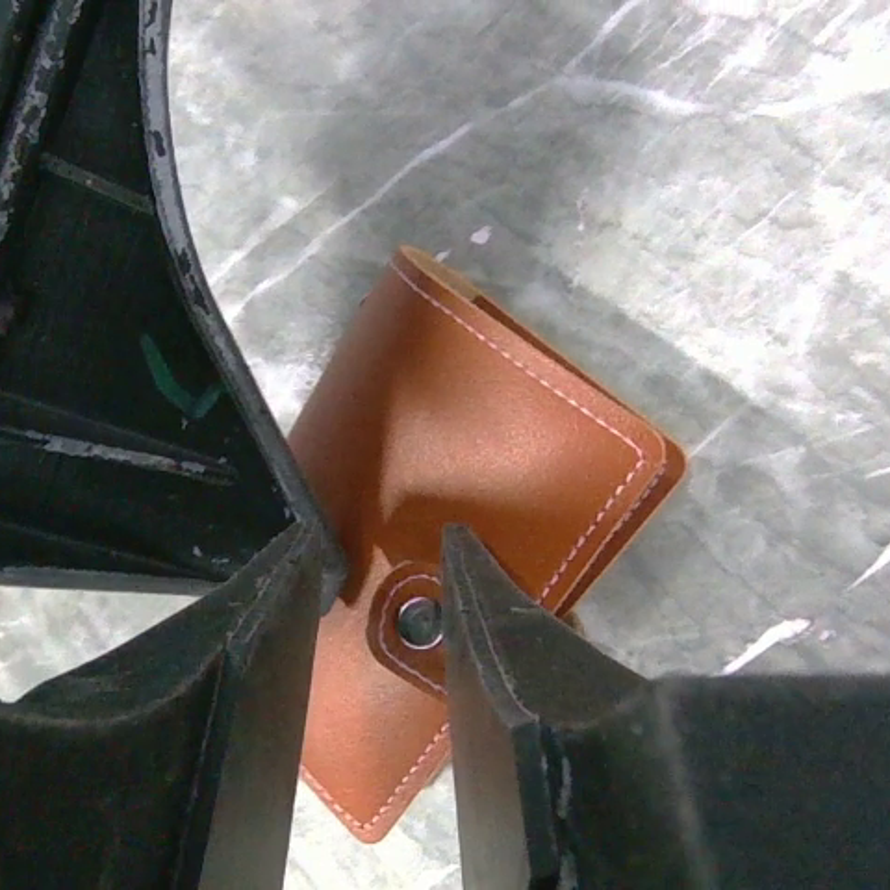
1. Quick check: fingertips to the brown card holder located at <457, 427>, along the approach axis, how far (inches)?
0.7 in
